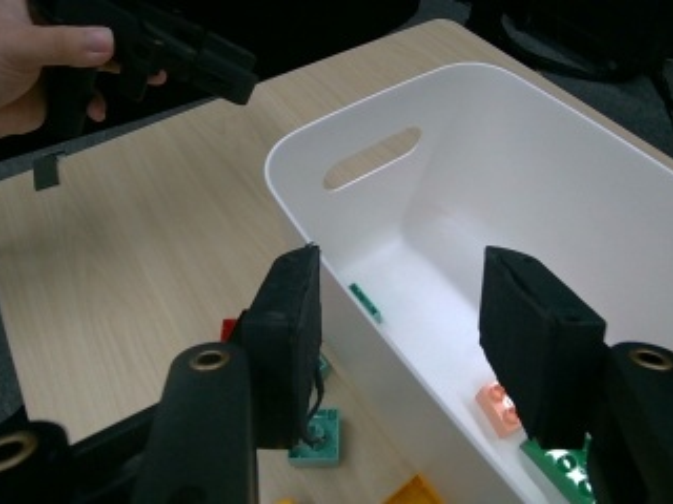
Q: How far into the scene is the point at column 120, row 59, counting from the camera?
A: 28 centimeters
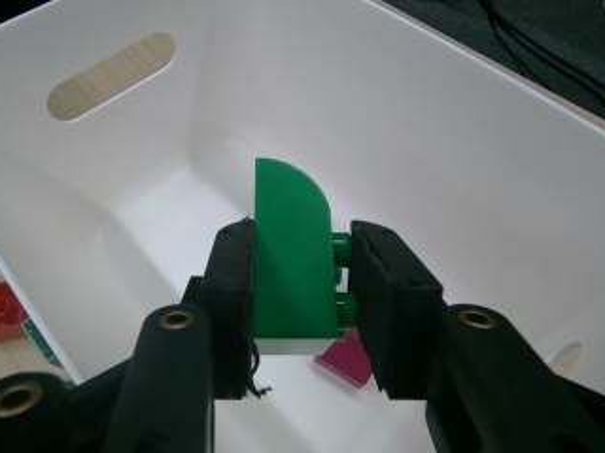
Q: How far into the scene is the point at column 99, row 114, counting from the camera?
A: 23 centimeters
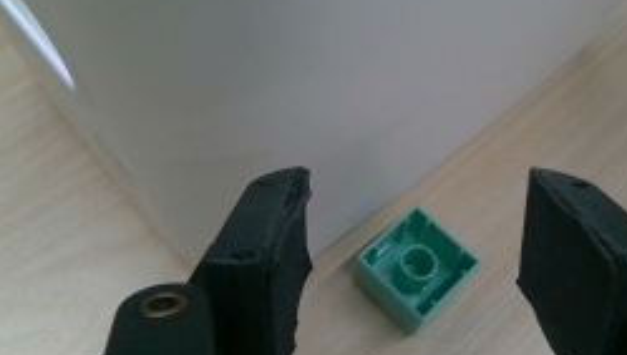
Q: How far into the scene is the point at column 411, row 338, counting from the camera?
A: 20 centimeters
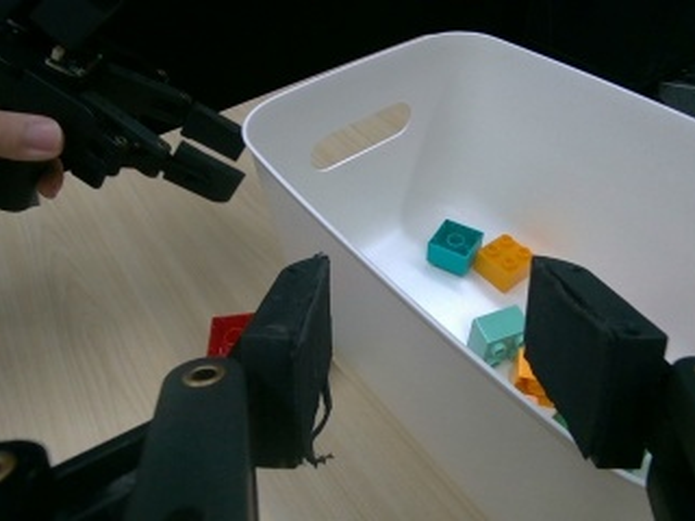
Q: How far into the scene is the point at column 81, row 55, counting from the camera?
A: 25 centimeters
